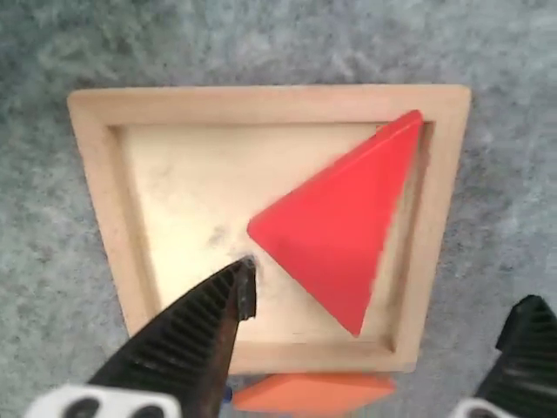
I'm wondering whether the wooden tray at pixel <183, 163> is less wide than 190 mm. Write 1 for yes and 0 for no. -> 1
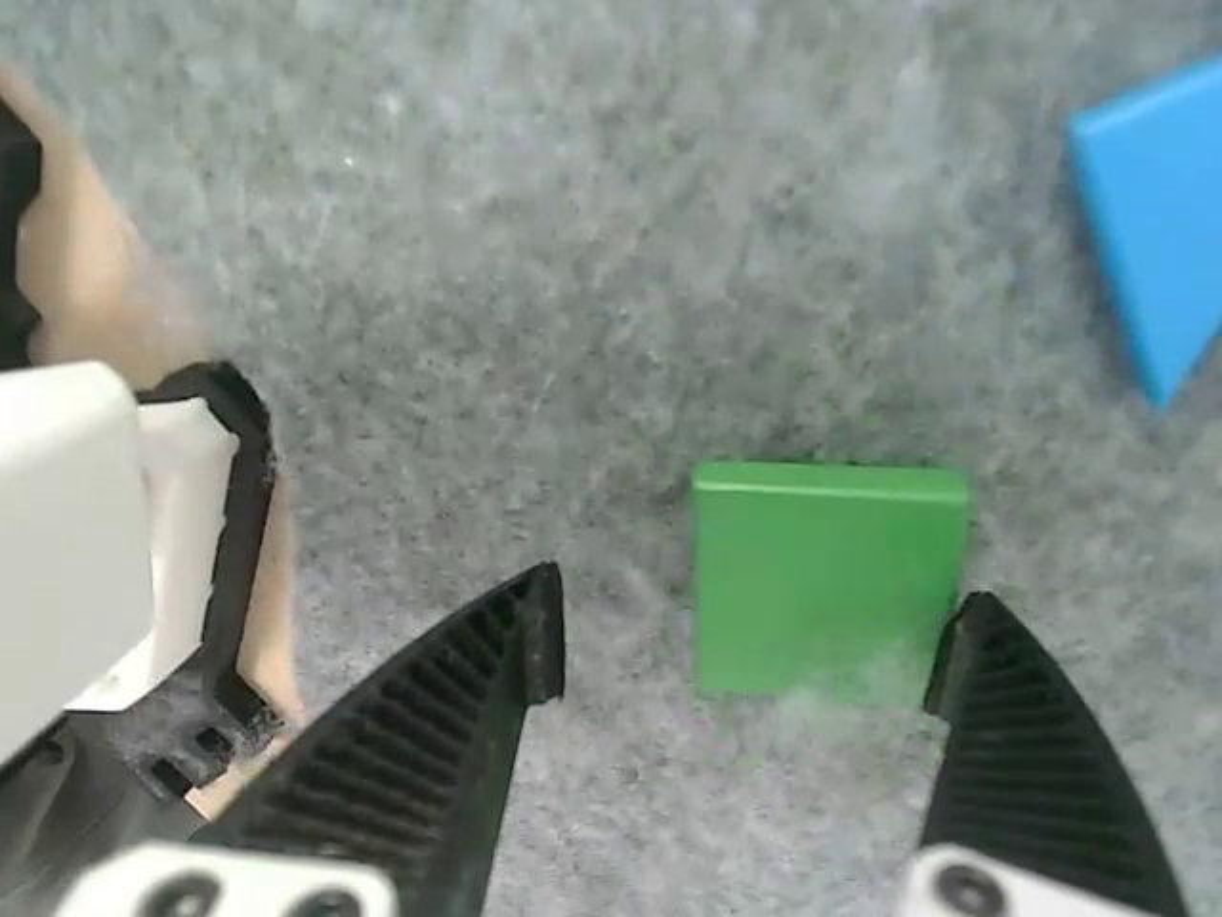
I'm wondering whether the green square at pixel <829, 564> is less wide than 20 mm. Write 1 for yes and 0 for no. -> 0
